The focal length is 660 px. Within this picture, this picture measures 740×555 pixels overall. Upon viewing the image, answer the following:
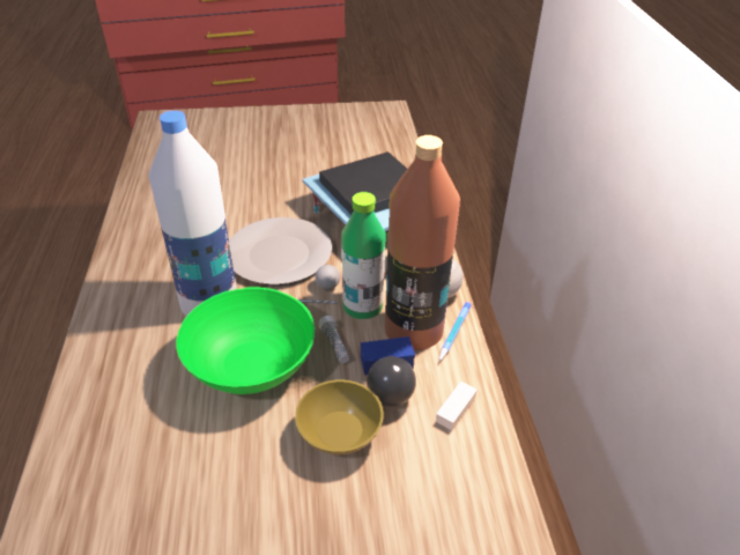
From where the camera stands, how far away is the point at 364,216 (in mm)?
891

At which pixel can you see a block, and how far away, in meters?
[456,406], 0.852 meters

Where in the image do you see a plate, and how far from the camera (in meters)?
(279,250), 1.109 meters

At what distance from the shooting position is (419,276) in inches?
33.72

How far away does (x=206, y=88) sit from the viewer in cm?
271.5

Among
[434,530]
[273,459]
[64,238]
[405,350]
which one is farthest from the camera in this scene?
[64,238]

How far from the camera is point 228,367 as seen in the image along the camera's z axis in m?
0.915

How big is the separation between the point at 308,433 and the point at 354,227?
0.278m

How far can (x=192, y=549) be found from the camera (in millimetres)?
722

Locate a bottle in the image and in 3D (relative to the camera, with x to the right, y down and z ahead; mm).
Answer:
(421, 248), at (64, -37, 825)

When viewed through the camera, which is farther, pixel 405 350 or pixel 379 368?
pixel 405 350

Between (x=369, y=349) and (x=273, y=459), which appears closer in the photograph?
(x=273, y=459)

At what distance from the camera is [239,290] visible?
0.949m

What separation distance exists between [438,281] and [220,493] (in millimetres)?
375

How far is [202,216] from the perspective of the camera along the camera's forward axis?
87.2cm

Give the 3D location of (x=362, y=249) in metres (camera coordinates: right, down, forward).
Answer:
(-0.010, -0.039, 0.905)

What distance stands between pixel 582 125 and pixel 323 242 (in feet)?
1.859

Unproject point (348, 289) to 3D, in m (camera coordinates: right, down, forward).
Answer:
(-0.031, 0.018, 0.965)

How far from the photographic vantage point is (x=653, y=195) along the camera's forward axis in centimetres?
103.3

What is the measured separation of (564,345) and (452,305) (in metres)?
0.523

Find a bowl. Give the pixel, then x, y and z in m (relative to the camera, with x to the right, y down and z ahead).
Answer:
[339, 416], at (-0.040, 0.180, 0.854)
